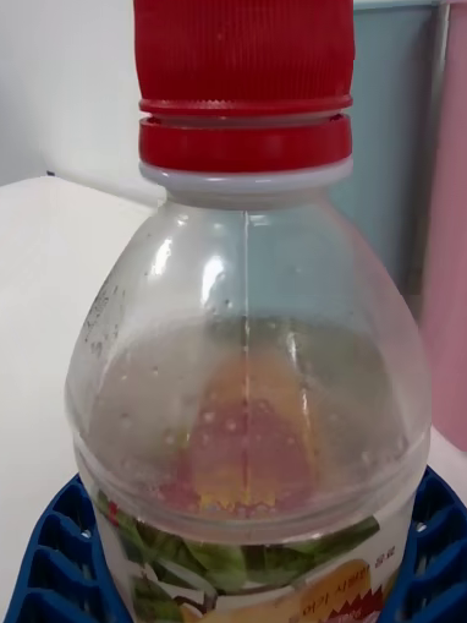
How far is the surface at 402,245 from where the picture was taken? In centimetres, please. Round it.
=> About 28 cm from the camera.
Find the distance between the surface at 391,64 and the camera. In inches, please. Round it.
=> It's roughly 9 in from the lens.
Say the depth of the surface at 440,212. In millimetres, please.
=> 233 mm.
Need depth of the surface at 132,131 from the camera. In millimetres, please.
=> 604 mm, roughly.
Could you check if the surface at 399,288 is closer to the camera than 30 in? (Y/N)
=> Y
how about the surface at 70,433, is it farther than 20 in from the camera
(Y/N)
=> N
